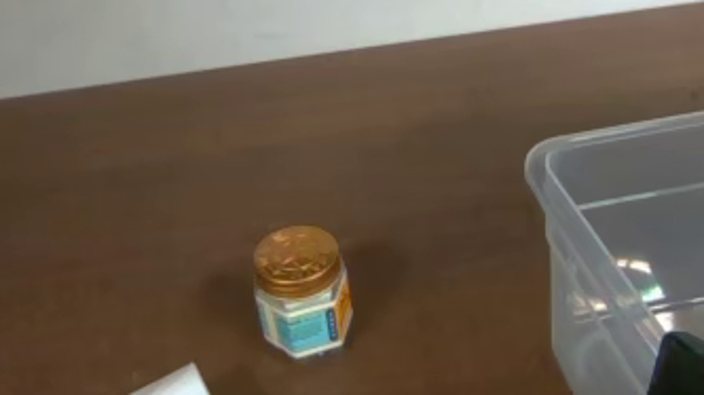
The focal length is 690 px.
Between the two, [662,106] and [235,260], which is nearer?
[235,260]

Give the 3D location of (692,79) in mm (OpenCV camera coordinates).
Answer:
(252, -88, 511)

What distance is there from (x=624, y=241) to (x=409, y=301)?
108mm

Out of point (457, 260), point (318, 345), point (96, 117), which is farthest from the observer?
point (96, 117)

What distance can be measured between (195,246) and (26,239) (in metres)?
0.12

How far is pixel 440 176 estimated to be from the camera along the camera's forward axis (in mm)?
444

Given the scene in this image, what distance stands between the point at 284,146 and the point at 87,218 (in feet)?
0.47

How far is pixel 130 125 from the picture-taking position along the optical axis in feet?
1.82

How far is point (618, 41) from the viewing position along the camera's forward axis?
0.58 meters

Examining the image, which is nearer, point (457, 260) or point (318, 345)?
point (318, 345)

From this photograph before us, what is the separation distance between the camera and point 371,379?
1.040 ft

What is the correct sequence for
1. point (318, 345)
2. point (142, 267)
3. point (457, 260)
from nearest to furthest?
point (318, 345) → point (457, 260) → point (142, 267)

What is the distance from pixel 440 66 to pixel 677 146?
12.59 inches

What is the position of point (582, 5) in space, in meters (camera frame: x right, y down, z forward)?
(0.212, -0.178, 0.628)

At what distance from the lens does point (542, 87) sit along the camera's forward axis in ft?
1.74

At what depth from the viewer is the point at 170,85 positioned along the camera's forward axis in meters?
0.61

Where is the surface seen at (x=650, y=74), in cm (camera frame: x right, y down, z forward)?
(22.7, -9.4, 52.6)

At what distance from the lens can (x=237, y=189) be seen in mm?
459

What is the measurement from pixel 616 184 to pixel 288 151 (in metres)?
0.26

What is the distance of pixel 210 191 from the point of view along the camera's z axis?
0.46 metres

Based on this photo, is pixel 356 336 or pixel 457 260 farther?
pixel 457 260

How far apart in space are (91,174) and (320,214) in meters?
0.19

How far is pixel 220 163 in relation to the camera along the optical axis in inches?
19.21
